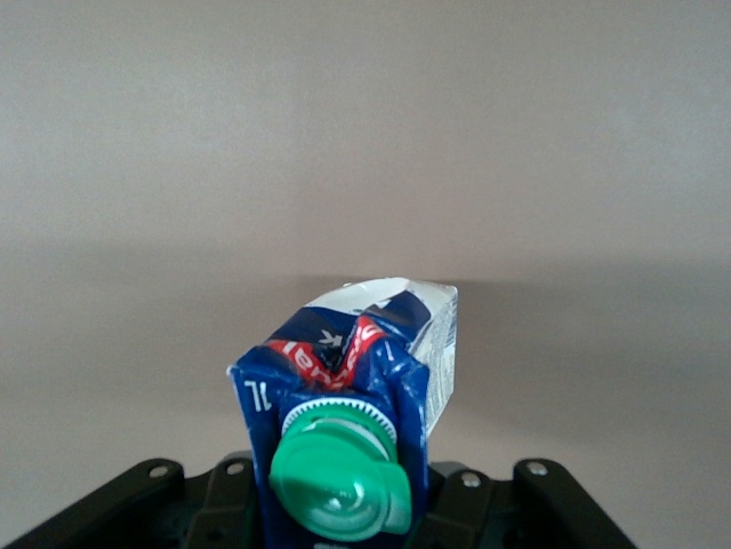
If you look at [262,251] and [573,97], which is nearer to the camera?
[573,97]

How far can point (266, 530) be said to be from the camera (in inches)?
3.43

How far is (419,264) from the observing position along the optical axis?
30.3 centimetres

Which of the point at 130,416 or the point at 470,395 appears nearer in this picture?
the point at 470,395

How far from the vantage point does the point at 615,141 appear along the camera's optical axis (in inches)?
10.64

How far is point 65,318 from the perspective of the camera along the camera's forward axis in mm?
351

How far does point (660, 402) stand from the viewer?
0.985ft

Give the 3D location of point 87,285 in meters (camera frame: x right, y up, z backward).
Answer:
(-0.219, -0.007, -0.341)

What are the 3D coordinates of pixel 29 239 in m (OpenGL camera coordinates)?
(-0.264, 0.028, -0.340)

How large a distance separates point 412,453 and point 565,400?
236mm

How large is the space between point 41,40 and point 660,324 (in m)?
0.464

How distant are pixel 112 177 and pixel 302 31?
172mm

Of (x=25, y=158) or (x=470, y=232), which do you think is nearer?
(x=470, y=232)

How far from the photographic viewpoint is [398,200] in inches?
11.64

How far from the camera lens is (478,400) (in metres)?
0.318

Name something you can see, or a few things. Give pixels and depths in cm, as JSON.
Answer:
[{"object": "milk", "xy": [360, 355], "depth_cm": 12.0}]

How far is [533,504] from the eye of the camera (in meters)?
0.097

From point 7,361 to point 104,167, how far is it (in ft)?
0.634
